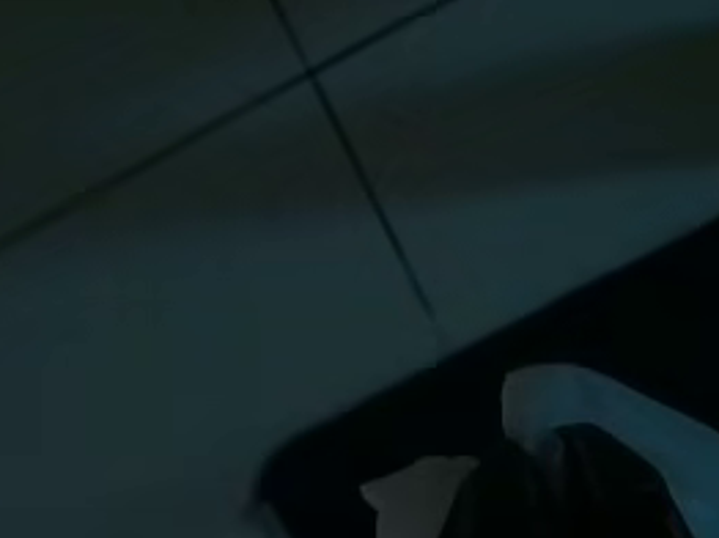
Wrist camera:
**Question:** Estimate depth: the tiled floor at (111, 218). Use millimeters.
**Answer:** 744

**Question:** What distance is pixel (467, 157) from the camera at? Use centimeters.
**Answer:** 67.5

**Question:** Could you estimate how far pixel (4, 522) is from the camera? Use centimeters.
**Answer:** 74.8

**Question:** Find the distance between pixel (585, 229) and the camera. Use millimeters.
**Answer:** 654

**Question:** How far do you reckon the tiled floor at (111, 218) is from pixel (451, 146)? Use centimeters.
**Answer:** 23.0

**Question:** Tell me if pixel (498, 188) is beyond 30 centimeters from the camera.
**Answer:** yes

